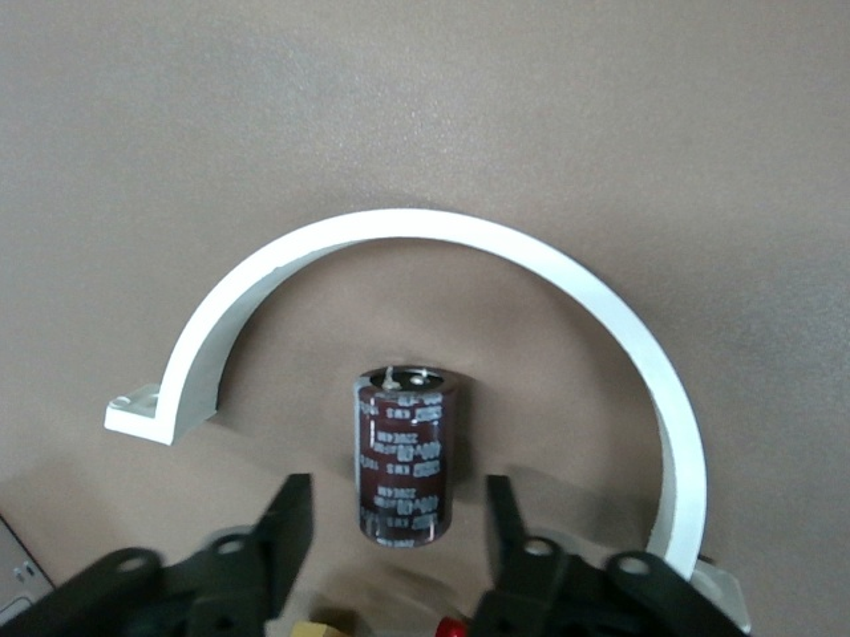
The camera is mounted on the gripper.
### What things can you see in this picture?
Capacitor, white curved bracket, black gripper jaws, partly visible red and yellow objects, and a pale item at the left edge

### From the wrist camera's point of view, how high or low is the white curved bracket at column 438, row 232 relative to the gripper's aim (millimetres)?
up: 88

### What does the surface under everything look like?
A plain, smooth beige-brown surface

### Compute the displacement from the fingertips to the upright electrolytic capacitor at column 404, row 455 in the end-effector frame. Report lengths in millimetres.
right: 4, then up: 28, then back: 22

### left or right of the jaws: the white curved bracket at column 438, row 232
right

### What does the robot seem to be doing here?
Apparently reaching to grasp a capacitor with its open gripper

